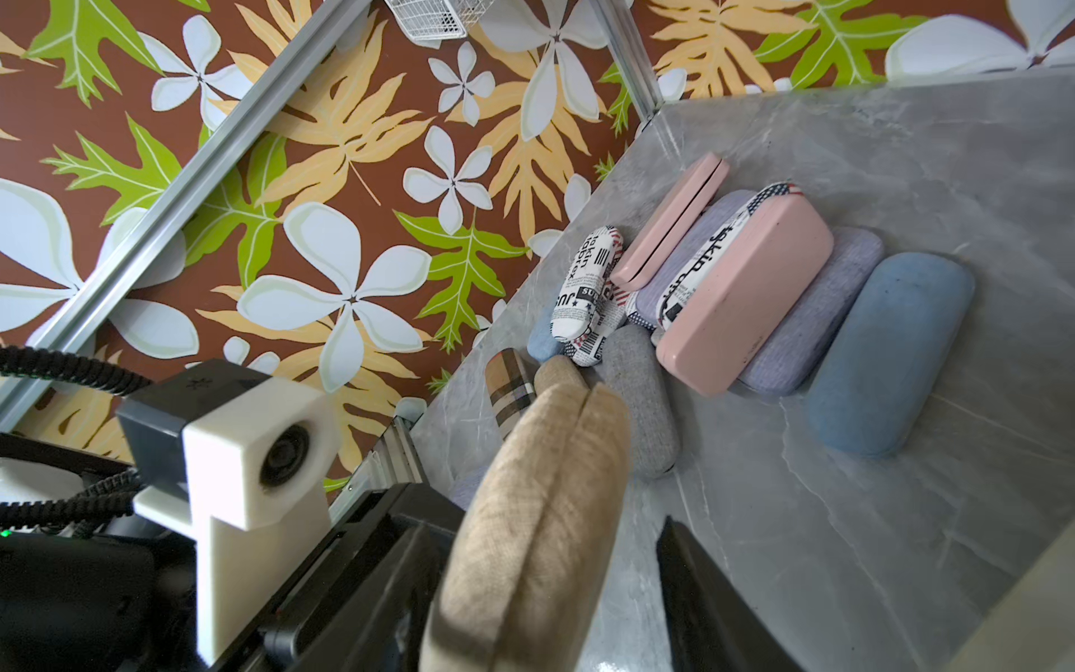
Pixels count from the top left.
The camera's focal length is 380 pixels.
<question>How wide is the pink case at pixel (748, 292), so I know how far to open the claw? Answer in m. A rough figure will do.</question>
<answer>about 0.07 meters</answer>
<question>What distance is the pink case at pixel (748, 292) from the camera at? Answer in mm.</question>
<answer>about 307 millimeters</answer>
